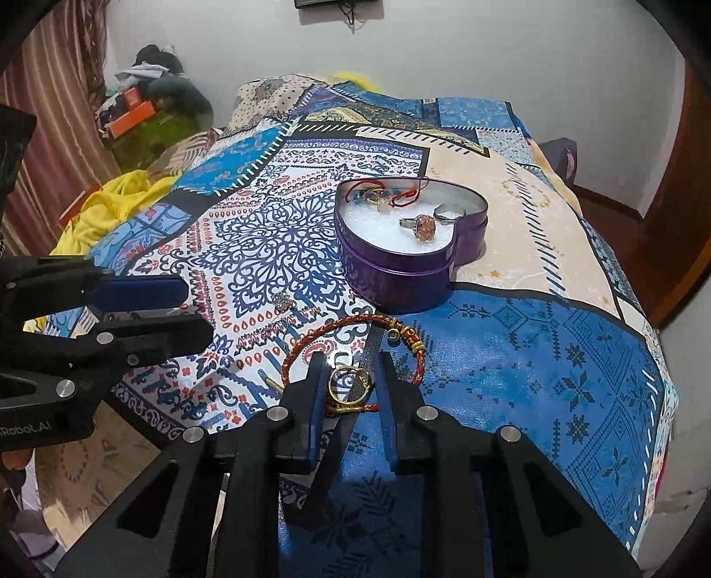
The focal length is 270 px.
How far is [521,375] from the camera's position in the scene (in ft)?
0.33

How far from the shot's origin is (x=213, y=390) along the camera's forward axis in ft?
0.38

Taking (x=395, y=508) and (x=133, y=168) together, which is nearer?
(x=395, y=508)

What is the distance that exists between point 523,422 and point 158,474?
0.422ft

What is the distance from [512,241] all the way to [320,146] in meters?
0.23

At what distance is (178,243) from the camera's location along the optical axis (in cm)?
17.5

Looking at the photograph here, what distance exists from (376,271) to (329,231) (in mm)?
79

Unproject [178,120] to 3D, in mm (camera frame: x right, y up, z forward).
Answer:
(-1020, 1058, 1193)

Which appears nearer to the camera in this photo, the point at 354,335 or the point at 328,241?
the point at 354,335

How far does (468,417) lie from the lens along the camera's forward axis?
9.6 centimetres

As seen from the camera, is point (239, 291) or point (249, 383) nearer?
point (249, 383)

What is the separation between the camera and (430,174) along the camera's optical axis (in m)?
0.24

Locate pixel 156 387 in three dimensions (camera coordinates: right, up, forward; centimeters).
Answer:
(-9.7, -4.8, 11.0)

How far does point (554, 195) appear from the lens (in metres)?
0.21

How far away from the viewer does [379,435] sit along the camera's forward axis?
0.10 metres

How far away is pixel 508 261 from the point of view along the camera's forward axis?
15.4 centimetres

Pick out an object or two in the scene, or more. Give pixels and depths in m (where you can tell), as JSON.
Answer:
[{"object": "purple heart-shaped tin", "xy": [400, 276], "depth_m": 0.122}, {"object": "yellow cloth", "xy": [111, 200]}, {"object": "red-and-gold cord bracelet", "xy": [356, 323]}, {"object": "gold ring", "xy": [349, 385]}]

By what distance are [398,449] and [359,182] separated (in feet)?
0.54
